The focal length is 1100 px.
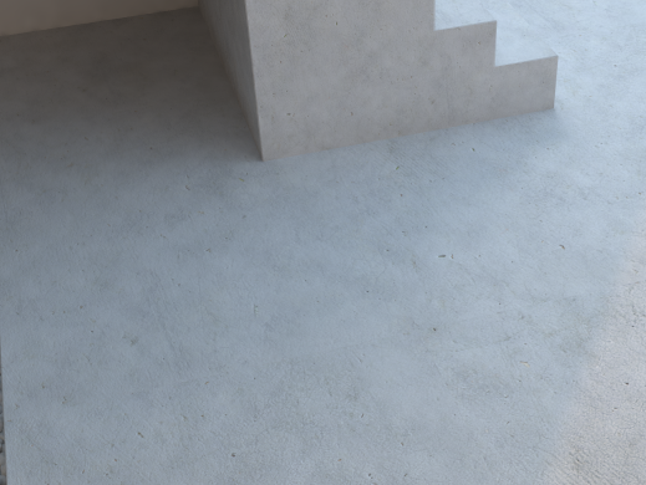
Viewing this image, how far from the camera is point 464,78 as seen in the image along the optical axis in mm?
3308

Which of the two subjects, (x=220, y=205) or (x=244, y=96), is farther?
(x=244, y=96)

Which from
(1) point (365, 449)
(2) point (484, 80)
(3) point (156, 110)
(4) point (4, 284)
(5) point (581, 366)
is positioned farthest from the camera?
(3) point (156, 110)

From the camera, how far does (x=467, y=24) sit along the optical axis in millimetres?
3210

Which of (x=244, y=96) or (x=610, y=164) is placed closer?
(x=610, y=164)

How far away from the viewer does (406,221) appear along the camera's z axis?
9.87ft

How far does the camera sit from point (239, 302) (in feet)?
9.09

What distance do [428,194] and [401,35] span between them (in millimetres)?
467

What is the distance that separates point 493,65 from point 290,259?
92 cm

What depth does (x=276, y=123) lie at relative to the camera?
3.23 m

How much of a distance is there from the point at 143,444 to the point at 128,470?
0.08 meters

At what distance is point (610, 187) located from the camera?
3.09m

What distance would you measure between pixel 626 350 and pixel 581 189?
67cm

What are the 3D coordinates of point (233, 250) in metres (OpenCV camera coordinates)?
(-0.24, 0.02, 2.95)

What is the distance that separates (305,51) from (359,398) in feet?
3.64

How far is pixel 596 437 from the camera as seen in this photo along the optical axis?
2333mm

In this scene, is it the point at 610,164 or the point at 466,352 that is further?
the point at 610,164

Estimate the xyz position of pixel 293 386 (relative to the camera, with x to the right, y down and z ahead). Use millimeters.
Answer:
(-68, 331, 2516)

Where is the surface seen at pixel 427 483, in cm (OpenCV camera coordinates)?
(22, 50, 226)

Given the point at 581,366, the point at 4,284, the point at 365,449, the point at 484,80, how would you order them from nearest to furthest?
the point at 365,449, the point at 581,366, the point at 4,284, the point at 484,80

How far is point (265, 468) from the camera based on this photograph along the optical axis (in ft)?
7.61

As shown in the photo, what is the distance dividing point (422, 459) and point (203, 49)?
2.06m

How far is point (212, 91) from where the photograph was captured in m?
3.66
